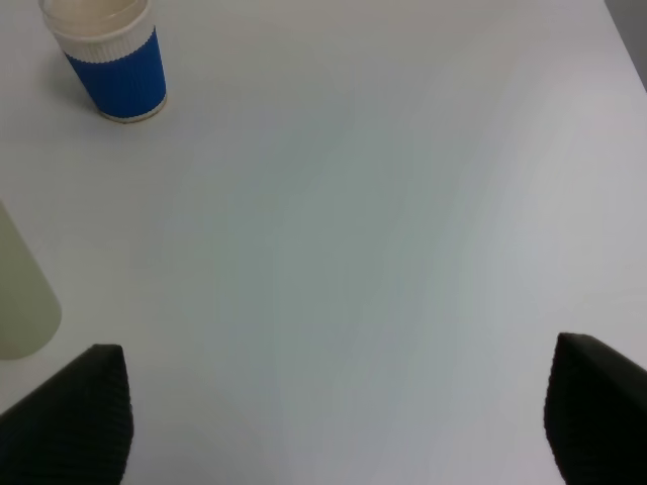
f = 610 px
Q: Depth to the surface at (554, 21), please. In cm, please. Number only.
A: 55.5
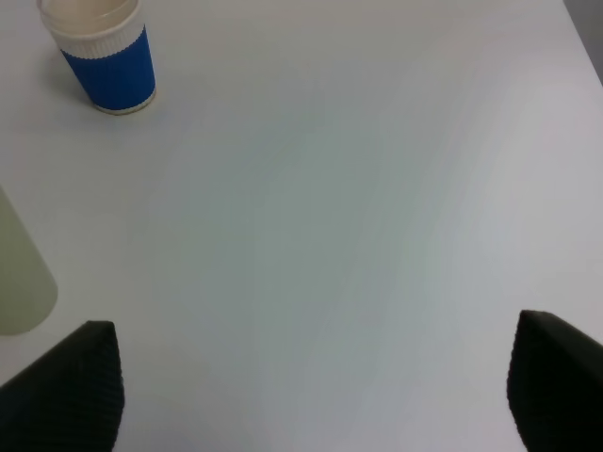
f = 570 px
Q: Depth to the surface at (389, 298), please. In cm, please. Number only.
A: 38.0
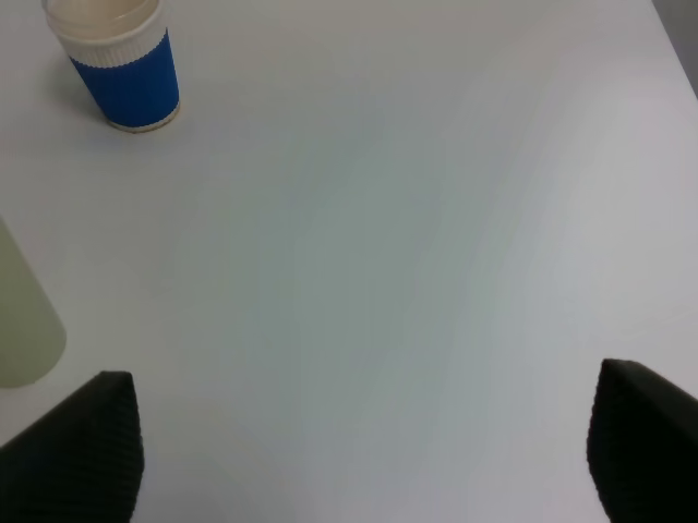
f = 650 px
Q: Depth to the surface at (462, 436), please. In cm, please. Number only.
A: 34.7
